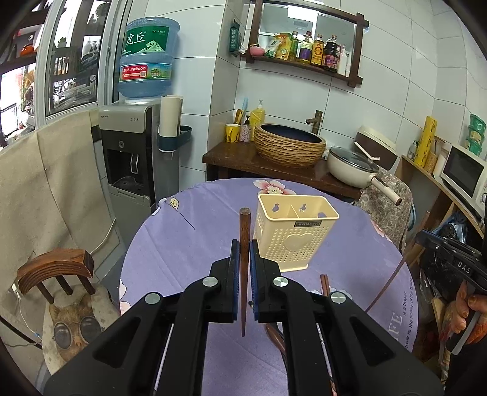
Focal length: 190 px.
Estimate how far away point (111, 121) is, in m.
0.622
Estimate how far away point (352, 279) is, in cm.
36.1
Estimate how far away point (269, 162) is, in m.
0.901
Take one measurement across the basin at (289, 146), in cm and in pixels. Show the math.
Real span ≈ 34.7 cm
Opposite edges: (253, 139), (322, 154)
Span in the image = √((322 - 253)² + (154 - 139)²) = 71 px
